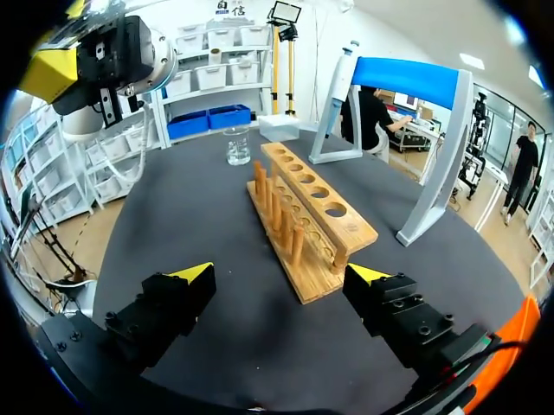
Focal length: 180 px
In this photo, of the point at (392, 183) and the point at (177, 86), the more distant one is the point at (177, 86).
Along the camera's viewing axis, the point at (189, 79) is 128.4 cm out.
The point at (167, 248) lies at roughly 22.8 cm from the camera.
